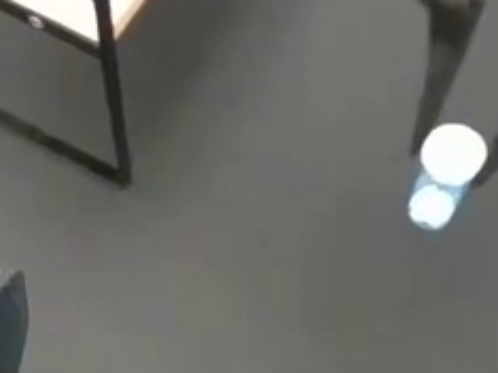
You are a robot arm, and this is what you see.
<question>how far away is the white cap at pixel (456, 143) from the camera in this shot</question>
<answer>Around 30.2 cm.</answer>
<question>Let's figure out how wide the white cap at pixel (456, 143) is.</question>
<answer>Around 2.6 cm.</answer>
